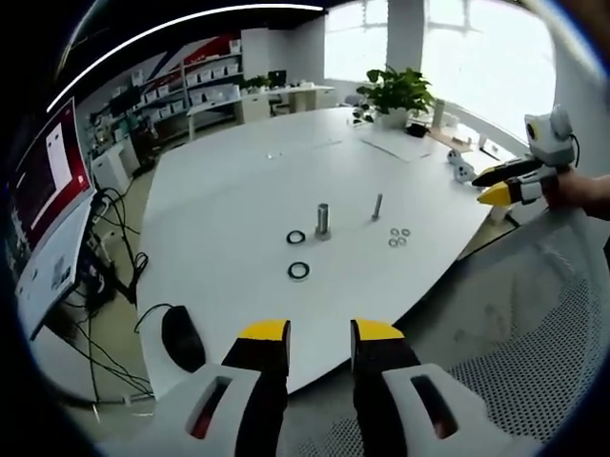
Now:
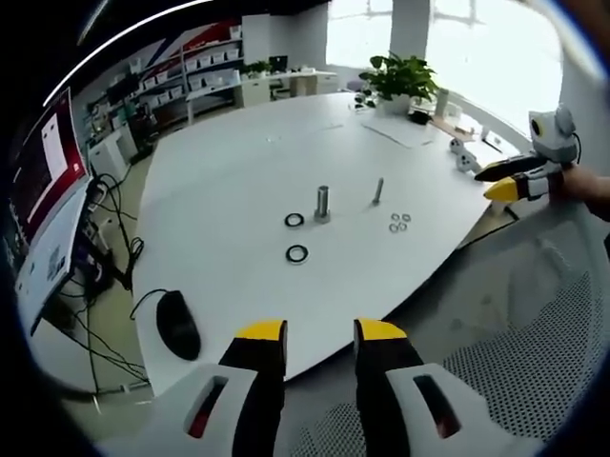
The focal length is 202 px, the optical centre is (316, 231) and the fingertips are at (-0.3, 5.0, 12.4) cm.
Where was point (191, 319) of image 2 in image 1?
[196, 333]
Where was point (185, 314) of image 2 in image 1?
[190, 328]
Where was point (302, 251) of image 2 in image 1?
[304, 267]
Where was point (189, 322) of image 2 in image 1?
[194, 335]
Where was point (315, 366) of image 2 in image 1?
[318, 379]
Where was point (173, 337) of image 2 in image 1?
[178, 350]
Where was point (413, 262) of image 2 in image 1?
[413, 275]
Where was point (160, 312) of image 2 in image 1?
[165, 326]
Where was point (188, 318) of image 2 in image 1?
[193, 332]
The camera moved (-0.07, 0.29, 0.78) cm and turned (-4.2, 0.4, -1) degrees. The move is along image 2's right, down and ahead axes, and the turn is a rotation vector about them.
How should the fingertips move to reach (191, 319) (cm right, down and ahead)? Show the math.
In image 1: (196, 333)
Lens distortion: too large to triangulate
Depth by eye ≈ 23.2 cm
Right of the camera ≈ -18.2 cm
Down from the camera ≈ 12.8 cm
Offset = (right, down, depth) - fingertips = (-18.2, 12.8, 23.2) - (-0.3, 5.0, 12.4) = (-17.9, 7.8, 10.8) cm
Is that point where the fingertips would close? no
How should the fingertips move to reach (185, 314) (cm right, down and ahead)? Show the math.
In image 1: (190, 328)
Lens distortion: too large to triangulate
Depth by eye ≈ 23.1 cm
Right of the camera ≈ -19.1 cm
Down from the camera ≈ 12.1 cm
Offset = (right, down, depth) - fingertips = (-19.1, 12.1, 23.1) - (-0.3, 5.0, 12.4) = (-18.8, 7.1, 10.7) cm
Is that point where the fingertips would close? no
